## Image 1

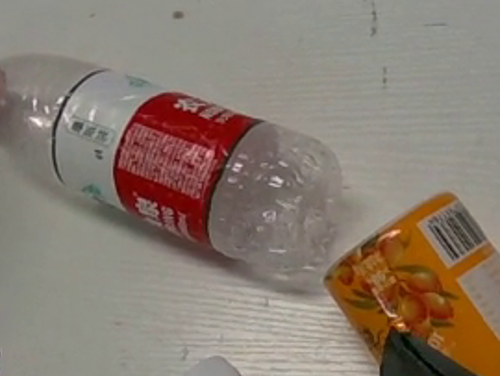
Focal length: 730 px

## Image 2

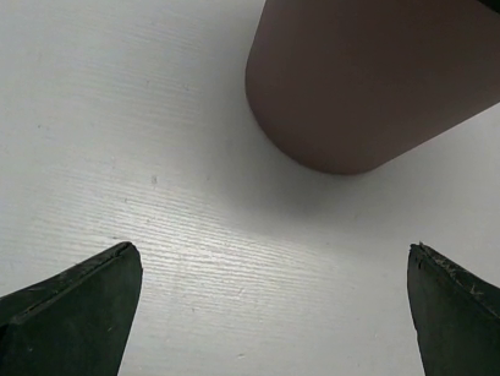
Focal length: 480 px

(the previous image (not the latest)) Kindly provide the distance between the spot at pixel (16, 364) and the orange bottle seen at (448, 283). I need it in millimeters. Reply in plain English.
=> Taking depth into account, the spot at pixel (16, 364) and the orange bottle seen at (448, 283) are 227mm apart.
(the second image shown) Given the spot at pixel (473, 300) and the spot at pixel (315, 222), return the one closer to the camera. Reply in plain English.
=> The nearer to the camera, of the spot at pixel (473, 300) and the spot at pixel (315, 222), is the spot at pixel (473, 300).
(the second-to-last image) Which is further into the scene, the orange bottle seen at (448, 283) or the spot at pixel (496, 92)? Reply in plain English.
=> Looking at the orange bottle seen at (448, 283) and the spot at pixel (496, 92), the one further back is the spot at pixel (496, 92).
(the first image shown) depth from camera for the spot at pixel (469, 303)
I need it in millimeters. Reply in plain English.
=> The camera sees the spot at pixel (469, 303) at a depth of 253mm.
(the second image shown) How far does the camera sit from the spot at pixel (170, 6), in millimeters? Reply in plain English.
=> The z-distance from the camera to the spot at pixel (170, 6) is 414mm.
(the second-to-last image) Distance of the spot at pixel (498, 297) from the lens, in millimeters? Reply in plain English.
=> Judging by eye, the spot at pixel (498, 297) is 257mm from the camera.
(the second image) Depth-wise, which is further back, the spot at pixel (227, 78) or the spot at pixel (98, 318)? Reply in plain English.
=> Of the two, the spot at pixel (227, 78) and the spot at pixel (98, 318), the farther is the spot at pixel (227, 78).
